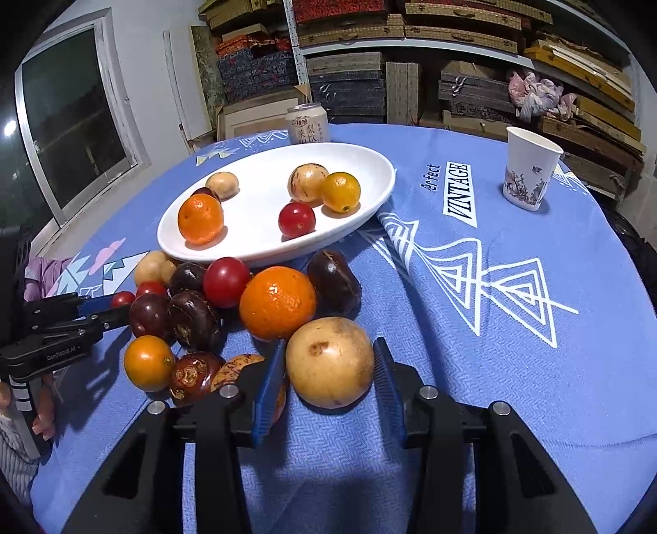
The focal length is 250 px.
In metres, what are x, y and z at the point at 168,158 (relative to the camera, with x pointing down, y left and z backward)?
(-0.704, 0.933, -1.122)

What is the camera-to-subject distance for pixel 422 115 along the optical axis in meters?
1.05

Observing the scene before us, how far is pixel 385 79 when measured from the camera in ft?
3.04

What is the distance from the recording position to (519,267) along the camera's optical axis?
0.531 ft

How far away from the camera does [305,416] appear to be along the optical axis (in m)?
0.12

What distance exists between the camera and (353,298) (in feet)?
0.46

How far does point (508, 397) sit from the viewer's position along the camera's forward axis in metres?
0.10

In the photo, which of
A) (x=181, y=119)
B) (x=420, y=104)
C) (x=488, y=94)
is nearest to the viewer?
(x=488, y=94)

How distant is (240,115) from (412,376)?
1591 mm

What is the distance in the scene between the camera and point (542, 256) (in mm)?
166

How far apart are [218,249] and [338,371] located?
0.17m

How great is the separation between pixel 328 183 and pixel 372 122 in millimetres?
1187

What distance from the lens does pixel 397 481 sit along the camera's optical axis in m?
0.09

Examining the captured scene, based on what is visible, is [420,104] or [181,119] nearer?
[420,104]

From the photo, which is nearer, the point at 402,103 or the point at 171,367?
the point at 171,367

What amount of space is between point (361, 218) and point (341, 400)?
0.12 metres

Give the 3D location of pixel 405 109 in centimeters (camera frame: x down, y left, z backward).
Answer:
(-85.1, -37.5, -101.0)
